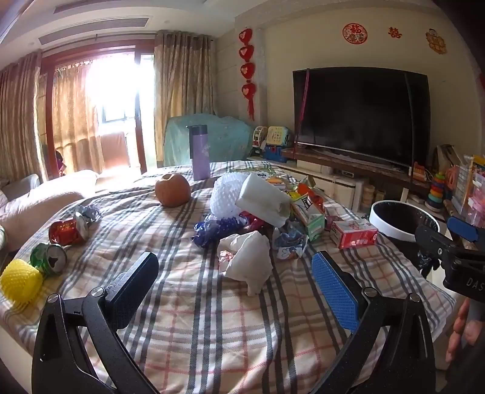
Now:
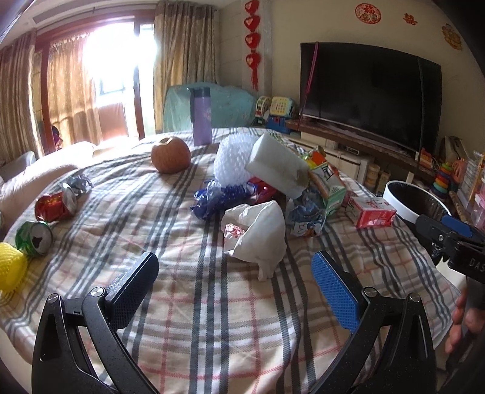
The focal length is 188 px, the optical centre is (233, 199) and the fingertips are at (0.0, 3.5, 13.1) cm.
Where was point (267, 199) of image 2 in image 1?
[256, 228]
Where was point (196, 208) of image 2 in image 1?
[195, 238]
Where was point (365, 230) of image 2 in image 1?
[348, 250]
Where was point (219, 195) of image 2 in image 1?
[215, 227]
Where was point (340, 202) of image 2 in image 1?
[322, 227]
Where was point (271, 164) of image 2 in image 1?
[256, 200]
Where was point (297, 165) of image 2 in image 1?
[279, 199]
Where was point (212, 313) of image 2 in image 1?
[209, 322]
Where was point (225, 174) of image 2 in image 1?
[219, 209]
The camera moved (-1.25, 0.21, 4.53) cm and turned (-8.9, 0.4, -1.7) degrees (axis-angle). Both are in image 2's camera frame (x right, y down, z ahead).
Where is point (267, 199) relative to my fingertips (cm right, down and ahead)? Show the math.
In image 1: (256, 228)
Lens distortion: small
Corrected for the turn = (256, 228) rotated by (8.9, -0.4, 1.7) degrees = (254, 199)
Disparity in x = 254 − 267 = -13 px
Pixels from centre = 254 − 233 = 21 px
Depth = (focal length × move right − pixels from centre × move ahead) / disparity = (188 × (-1.25) − 21 × 4.53) / (-13) = (-235 − 95.13) / (-13) = -330.13 / (-13) = 25.4 cm
Right of the camera = (x − centre x) × depth / focal length = (267 − 233) × 25.4 / 188 = 4.6 cm
Down from the camera = (y − centre y) × depth / focal length = (199 − 199) × 25.4 / 188 = 0.0 cm
Offset = (right, down, depth) − fingertips = (4.6, 0.0, 25.4) − (0.0, 3.5, 13.1) = (4.6, -3.5, 12.3) cm
Between the fingers? no
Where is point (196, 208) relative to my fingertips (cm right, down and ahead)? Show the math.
In image 1: (195, 238)
Lens distortion: small
Corrected for the turn = (195, 238) rotated by (8.9, -0.4, 1.7) degrees = (194, 207)
Disparity in x = 194 − 196 = -2 px, too small to triangulate
Depth ≈ 25.0 cm
Right of the camera = (x − centre x) × depth / focal length = (196 − 233) × 25.0 / 188 = -4.9 cm
Down from the camera = (y − centre y) × depth / focal length = (208 − 199) × 25.0 / 188 = 1.2 cm
Offset = (right, down, depth) − fingertips = (-4.9, 1.2, 25.0) − (0.0, 3.5, 13.1) = (-4.9, -2.3, 11.9) cm
Between the fingers? no
